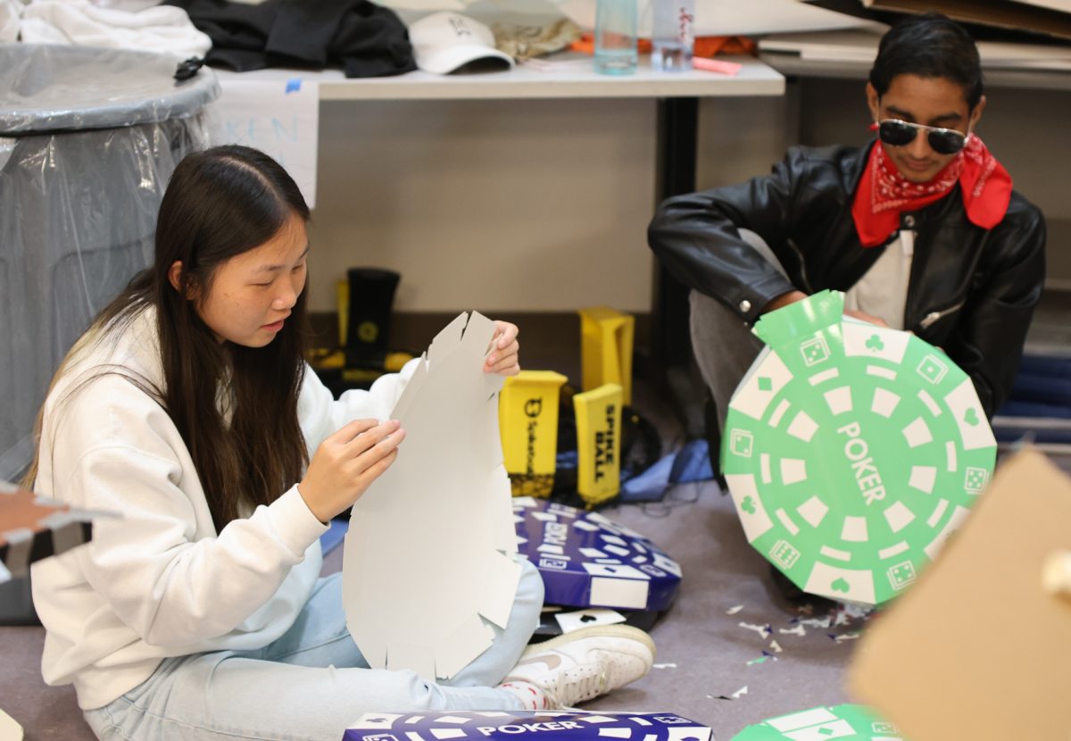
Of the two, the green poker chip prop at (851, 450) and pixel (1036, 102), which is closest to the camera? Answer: That's the green poker chip prop at (851, 450).
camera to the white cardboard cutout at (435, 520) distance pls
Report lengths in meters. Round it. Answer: The white cardboard cutout at (435, 520) sits about 2.91 meters away.
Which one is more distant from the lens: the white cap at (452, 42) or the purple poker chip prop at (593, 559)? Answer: The white cap is the more distant one.
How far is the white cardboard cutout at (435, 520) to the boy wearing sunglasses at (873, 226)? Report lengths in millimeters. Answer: Looks like 1034 millimeters.
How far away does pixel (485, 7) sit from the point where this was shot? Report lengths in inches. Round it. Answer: About 161 inches.
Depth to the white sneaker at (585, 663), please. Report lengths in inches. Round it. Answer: It's 119 inches away.
